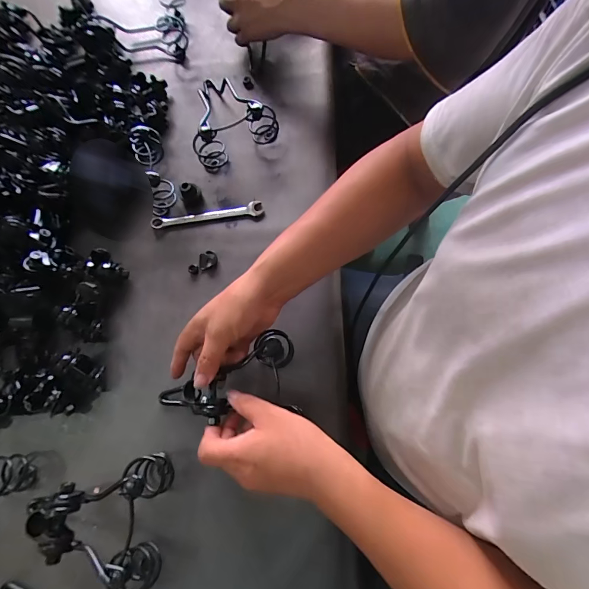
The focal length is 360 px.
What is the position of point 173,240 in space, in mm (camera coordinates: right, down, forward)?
(-177, -78, 517)

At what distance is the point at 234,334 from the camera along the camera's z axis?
375mm

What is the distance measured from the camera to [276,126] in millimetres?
553

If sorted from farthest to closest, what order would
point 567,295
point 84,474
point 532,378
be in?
point 84,474 → point 532,378 → point 567,295

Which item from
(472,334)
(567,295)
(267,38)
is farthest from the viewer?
(267,38)

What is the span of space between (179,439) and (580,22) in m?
0.511

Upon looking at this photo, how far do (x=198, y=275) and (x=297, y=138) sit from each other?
0.860ft

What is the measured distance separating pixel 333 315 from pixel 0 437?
456mm

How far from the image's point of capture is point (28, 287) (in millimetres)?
439

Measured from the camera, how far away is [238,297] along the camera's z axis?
37.4cm

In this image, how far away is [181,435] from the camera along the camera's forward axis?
440mm

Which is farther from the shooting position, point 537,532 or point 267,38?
point 267,38

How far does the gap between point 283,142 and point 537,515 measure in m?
0.527

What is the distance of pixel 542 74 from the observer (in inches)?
8.84

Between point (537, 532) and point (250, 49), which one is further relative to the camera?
point (250, 49)

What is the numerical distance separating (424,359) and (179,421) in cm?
30.5

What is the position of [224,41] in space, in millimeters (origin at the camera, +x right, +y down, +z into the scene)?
(-118, -429, 603)

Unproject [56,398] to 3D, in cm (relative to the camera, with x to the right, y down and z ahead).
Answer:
(-29.4, 12.9, 43.9)

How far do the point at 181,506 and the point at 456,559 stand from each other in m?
0.298

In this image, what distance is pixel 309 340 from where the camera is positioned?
18.60 inches

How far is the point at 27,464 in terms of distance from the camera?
1.426 feet

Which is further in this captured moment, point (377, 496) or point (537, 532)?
point (377, 496)

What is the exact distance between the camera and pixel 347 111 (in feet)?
2.507
